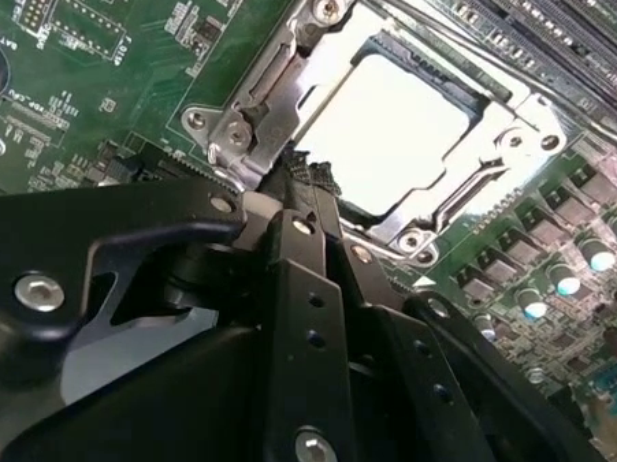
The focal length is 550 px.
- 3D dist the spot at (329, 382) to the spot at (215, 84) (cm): 11.0
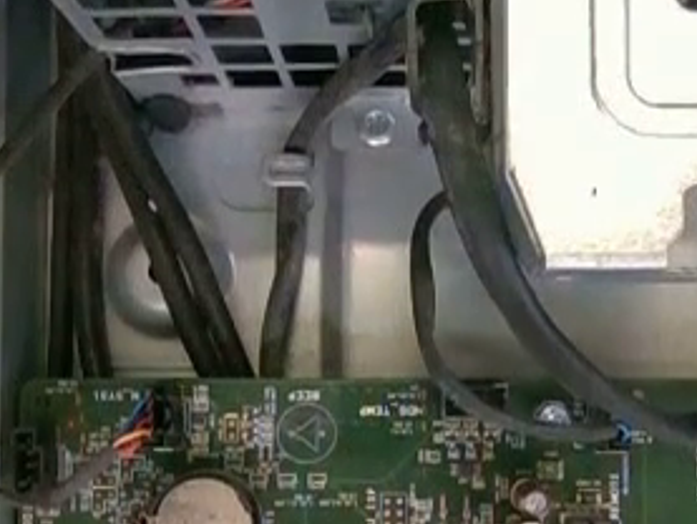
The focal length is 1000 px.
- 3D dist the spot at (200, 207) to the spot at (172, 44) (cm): 4.3
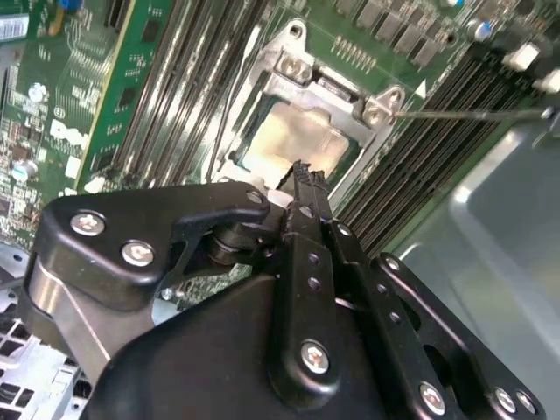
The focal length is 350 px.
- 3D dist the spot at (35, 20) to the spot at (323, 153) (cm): 12.9
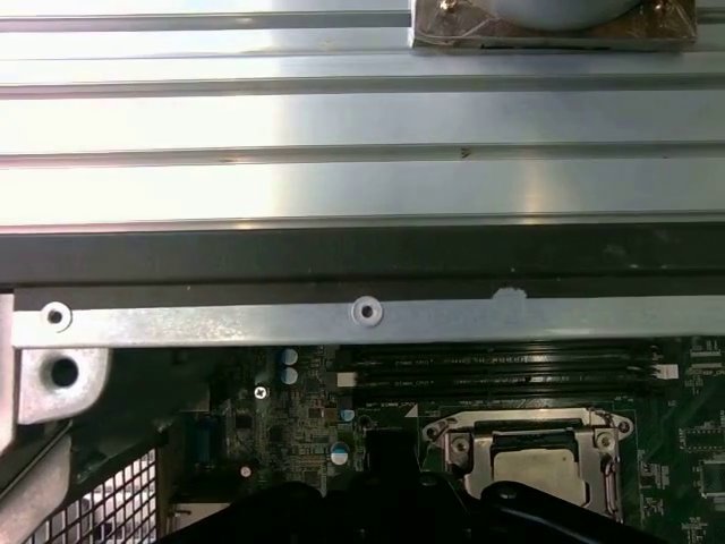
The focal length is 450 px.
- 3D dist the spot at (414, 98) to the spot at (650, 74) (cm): 13.8
